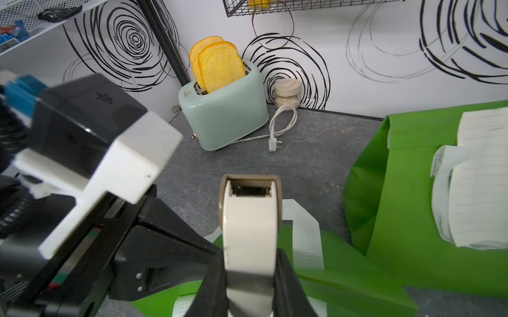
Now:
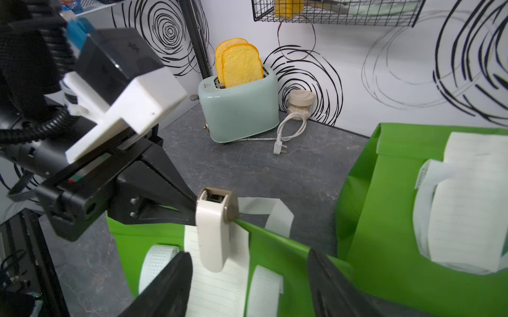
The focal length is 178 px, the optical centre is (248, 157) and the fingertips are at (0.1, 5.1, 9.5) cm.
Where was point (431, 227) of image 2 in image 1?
[451, 211]
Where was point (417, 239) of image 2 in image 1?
[438, 226]
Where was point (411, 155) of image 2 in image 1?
[423, 144]
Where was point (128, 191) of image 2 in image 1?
[131, 267]
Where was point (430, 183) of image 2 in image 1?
[446, 169]
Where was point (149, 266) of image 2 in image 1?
out of view
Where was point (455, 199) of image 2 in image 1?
[472, 179]
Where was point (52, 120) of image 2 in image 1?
[12, 209]
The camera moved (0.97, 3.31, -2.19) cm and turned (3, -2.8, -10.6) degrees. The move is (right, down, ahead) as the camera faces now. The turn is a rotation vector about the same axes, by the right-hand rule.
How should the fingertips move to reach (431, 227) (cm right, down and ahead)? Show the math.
In image 1: (451, 211)
Lens distortion: small
Without the rotation = (451, 211) rotated by (-3, 2.8, 10.6) degrees = (462, 266)
Parallax in y = 266 - 227 = 39 px
Pixels from centre = 266 - 157 = 109 px
Depth = (focal length * move down - pixels from centre * move ahead) / parallax = (178 * 3.31 - 109 * (-2.19)) / 39 = (589.18 - (-238.71)) / 39 = 827.89 / 39 = 21.2 cm
Right of the camera: about 21.9 cm
Down from the camera: about 7.8 cm
Offset = (right, down, depth) - fingertips = (21.9, 7.8, 21.2) - (0.1, 5.1, 9.5) = (21.8, 2.7, 11.7) cm
Is that point where the fingertips would close? no
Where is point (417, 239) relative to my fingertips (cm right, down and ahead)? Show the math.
In image 1: (438, 226)
Lens distortion: small
Without the rotation = (438, 226) rotated by (-3, 2.8, 10.6) degrees = (445, 279)
Parallax in y = 279 - 239 = 40 px
Pixels from centre = 279 - 157 = 122 px
Depth = (focal length * move down - pixels from centre * move ahead) / parallax = (178 * 3.31 - 122 * (-2.19)) / 40 = (589.18 - (-267.18)) / 40 = 856.36 / 40 = 21.4 cm
Right of the camera: about 20.4 cm
Down from the camera: about 9.3 cm
Offset = (right, down, depth) - fingertips = (20.4, 9.3, 21.4) - (0.1, 5.1, 9.5) = (20.3, 4.2, 11.9) cm
Is that point where the fingertips would close? no
